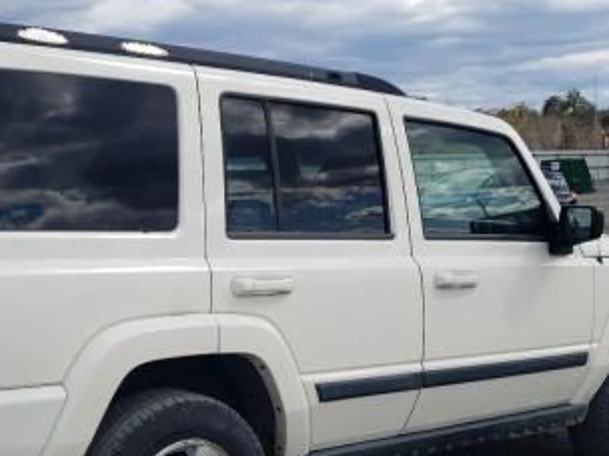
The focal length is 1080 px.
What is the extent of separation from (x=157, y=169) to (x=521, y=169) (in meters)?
2.11

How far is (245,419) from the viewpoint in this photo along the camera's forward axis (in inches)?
157

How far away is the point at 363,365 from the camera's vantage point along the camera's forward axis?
4143mm

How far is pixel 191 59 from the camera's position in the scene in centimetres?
387

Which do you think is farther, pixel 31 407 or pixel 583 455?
pixel 583 455

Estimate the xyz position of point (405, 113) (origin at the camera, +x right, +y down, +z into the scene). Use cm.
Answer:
(41, -47, 457)

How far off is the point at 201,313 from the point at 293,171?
737mm

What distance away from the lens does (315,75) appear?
14.2ft

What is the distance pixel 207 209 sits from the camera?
12.2 ft

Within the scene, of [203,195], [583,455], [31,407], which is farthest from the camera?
[583,455]

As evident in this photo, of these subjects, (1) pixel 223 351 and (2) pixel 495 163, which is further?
(2) pixel 495 163

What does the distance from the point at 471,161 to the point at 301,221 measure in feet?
3.75

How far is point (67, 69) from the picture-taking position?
344 cm

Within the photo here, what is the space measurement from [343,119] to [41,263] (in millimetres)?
1539

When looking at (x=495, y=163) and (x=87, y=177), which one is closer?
(x=87, y=177)

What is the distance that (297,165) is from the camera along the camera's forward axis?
4.09 meters

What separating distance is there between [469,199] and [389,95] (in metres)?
0.60

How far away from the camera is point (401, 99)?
181 inches

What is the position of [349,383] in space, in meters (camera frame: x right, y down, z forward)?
(0.17, 0.59, 4.09)

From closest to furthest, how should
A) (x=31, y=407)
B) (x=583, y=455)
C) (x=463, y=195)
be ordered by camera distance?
(x=31, y=407) → (x=463, y=195) → (x=583, y=455)

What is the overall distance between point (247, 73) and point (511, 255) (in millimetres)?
1550

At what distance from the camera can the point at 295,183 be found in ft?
13.4

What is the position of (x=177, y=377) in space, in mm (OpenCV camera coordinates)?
(-453, 532, 3808)
